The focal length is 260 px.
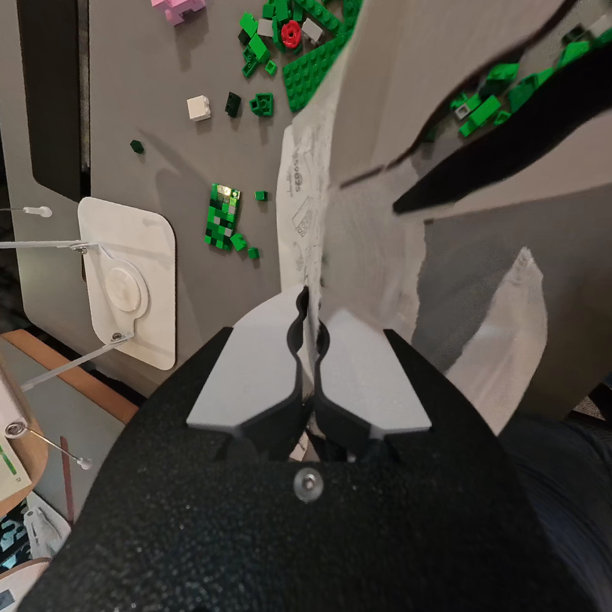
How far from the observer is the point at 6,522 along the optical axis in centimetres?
280.7

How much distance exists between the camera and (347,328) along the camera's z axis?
9.6 cm

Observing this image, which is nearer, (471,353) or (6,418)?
(471,353)

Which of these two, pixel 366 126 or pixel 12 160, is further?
pixel 12 160

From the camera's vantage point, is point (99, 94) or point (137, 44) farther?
point (99, 94)

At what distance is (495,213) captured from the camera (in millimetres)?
200

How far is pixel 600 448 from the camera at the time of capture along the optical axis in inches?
7.41

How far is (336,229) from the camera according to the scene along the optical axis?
115 millimetres

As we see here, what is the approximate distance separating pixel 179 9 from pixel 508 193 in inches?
12.94

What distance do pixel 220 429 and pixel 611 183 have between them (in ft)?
0.910

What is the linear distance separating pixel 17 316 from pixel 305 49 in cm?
272.9

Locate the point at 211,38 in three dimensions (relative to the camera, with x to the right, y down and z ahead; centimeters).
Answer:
(-8.6, -24.5, 23.5)

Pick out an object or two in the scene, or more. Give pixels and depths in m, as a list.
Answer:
- white printed paper bag (364, 251): 0.122 m
- torn white paper strip (496, 331): 0.131 m
- small green chequered build (223, 218): 0.278 m
- grey table (165, 132): 0.278 m

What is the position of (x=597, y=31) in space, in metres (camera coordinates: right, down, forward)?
(0.177, -0.167, 0.156)

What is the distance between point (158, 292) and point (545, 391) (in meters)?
0.435

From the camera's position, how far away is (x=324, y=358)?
0.083 m

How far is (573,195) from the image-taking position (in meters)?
0.182

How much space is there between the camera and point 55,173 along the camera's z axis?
35.2 cm
